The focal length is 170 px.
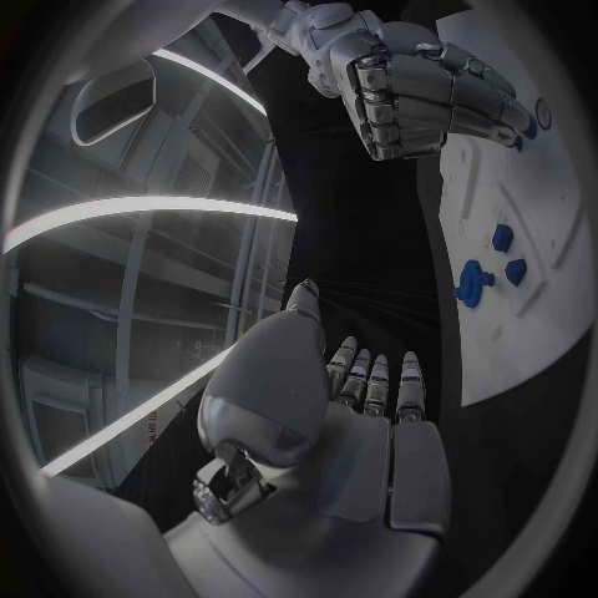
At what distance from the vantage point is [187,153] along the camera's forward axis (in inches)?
77.64

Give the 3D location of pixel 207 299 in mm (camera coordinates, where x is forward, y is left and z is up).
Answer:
(2508, 1539, 4)

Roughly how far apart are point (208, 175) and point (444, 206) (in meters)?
3.199

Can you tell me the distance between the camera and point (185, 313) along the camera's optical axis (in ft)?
7.247

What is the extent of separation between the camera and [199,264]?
2.344 m

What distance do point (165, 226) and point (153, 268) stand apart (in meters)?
0.505

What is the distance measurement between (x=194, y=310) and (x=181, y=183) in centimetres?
164.2

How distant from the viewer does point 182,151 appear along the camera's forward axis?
189.7cm

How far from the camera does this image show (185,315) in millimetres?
2212

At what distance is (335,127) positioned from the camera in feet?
3.670

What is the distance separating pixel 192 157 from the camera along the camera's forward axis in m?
2.049

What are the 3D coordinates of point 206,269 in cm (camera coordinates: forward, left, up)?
(243.8, 153.0, 38.9)

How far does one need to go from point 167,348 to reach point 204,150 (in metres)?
2.679

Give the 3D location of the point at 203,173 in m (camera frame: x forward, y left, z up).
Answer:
(2.255, 1.645, 1.703)

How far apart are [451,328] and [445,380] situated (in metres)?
0.092

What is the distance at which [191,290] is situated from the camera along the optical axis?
2275 mm

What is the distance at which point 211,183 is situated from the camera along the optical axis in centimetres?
239.7
